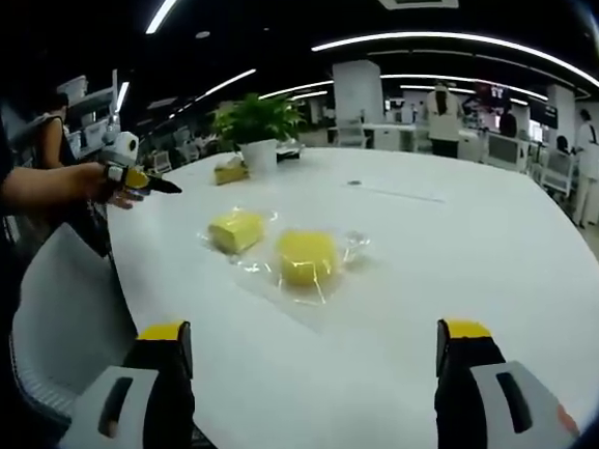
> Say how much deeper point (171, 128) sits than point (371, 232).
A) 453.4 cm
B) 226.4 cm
A
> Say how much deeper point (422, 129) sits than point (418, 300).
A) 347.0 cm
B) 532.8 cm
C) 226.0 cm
C
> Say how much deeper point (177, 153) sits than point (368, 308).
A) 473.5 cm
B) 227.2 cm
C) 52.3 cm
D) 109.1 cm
A
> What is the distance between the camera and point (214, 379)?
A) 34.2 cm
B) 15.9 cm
B
